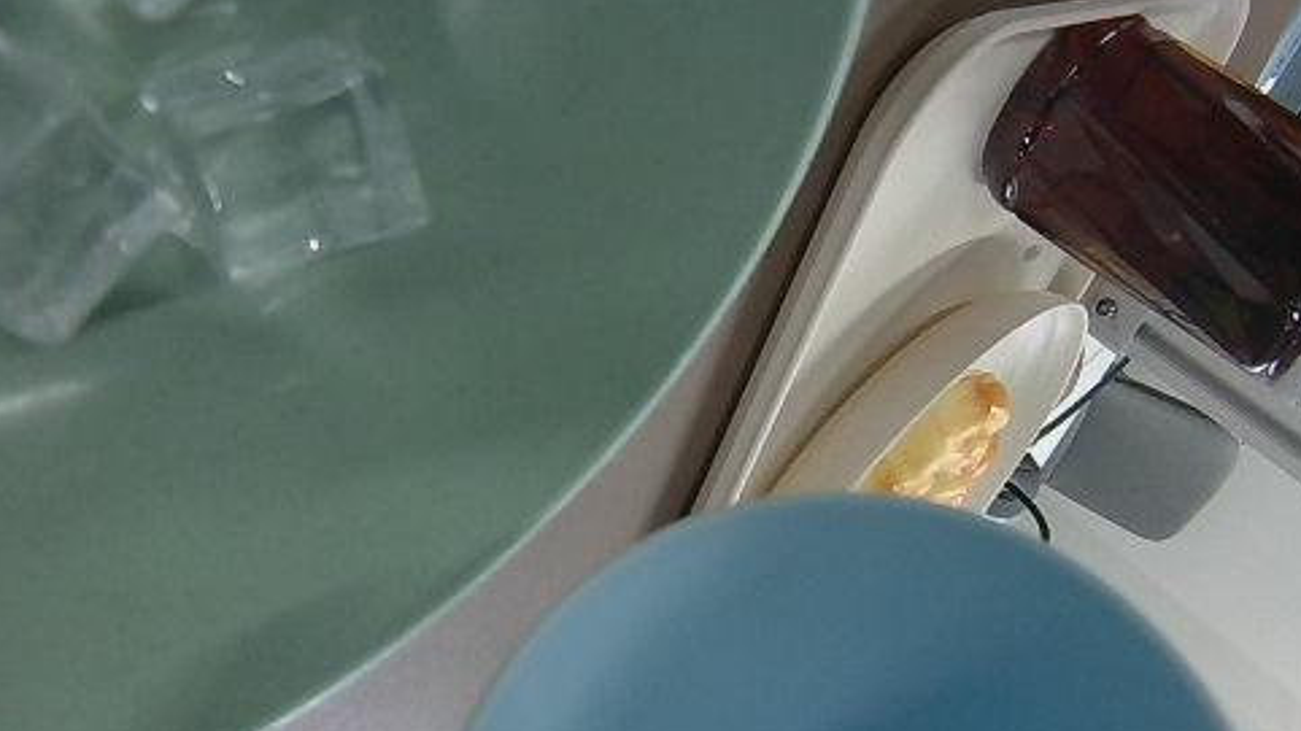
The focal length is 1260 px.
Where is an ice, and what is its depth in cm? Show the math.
Pixel: (290, 144)
Edges: (187, 179), (394, 116)
Apparent size = sqrt((394 - 187)^2 + (179 - 116)^2) = 216 px
Physical size: about 2.6 cm
Distance from the camera = focal length * physical size / apparent size = 1260 * 2.6 / 216 = 15.2 cm
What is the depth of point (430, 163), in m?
0.16
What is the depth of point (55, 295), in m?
0.14
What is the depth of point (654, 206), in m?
0.16
